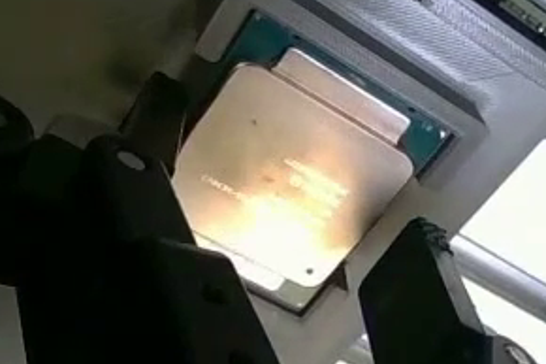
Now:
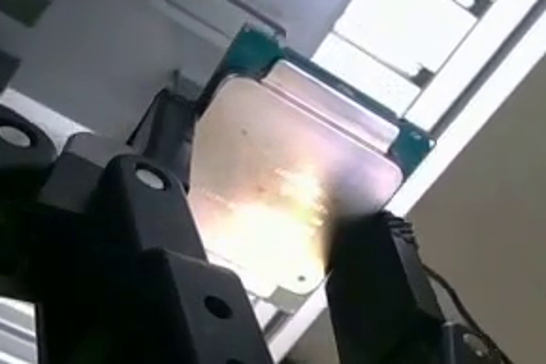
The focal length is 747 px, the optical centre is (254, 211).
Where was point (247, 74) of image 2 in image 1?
moved
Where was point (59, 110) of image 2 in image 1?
out of view
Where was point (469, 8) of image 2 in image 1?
out of view
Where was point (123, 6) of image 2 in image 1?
hidden
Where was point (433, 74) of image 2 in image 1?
out of view
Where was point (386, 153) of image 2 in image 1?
moved
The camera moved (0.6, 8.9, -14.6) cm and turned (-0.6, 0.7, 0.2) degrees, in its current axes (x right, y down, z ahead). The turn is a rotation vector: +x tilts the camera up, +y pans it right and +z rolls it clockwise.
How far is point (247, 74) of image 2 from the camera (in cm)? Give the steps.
Same point in image 1: it moved, so can't triangulate
Depth by eye ≈ 13.2 cm
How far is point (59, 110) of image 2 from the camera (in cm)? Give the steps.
Same point in image 1: out of view, so can't triangulate
Depth by eye ≈ 34.2 cm
